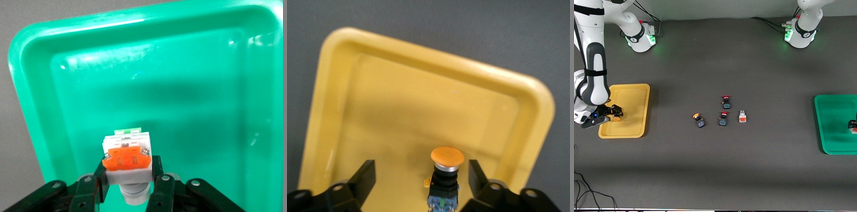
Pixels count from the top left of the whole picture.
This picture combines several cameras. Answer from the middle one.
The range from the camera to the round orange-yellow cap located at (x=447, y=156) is 7.7 inches.
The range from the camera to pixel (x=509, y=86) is 7.1 inches.
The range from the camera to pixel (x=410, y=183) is 9.2 inches.
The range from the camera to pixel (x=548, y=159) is 8.0 inches.
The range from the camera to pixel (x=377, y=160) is 9.3 inches.
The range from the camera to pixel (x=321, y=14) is 9.0 inches.
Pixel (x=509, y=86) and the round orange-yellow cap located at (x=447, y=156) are 4.0 inches apart.
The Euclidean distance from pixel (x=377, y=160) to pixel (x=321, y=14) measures 8.3 inches.
